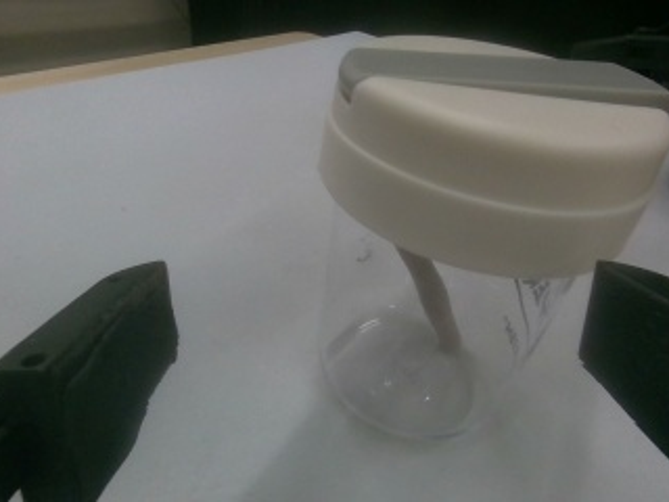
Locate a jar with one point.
x=471, y=229
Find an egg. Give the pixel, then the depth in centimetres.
not in frame
